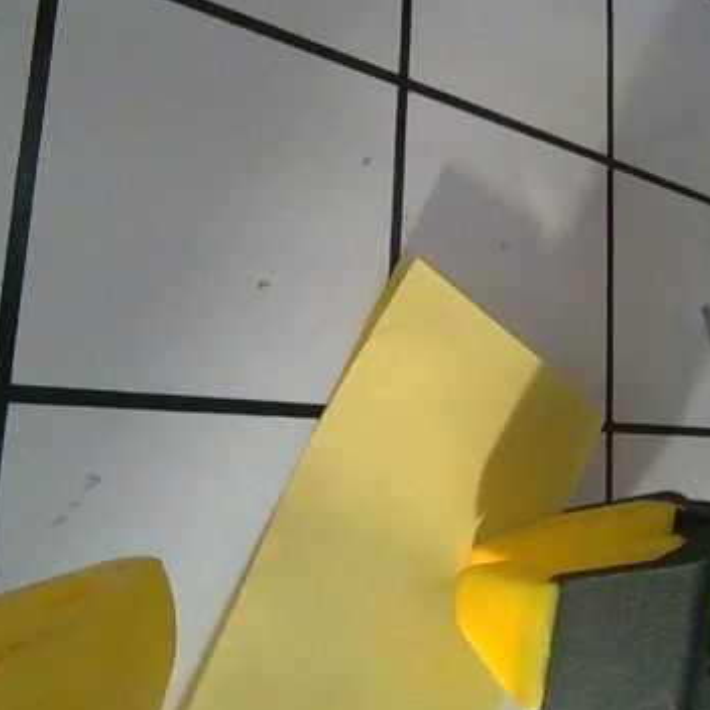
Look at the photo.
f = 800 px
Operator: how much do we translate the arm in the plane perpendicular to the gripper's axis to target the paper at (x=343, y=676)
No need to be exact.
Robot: To center the paper on the tool axis, the gripper moves 3 centimeters to the left and 11 centimeters down.
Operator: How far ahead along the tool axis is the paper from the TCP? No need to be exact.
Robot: Moving straight along its axis, the tool tip reaches the level of the paper after 7 centimeters.
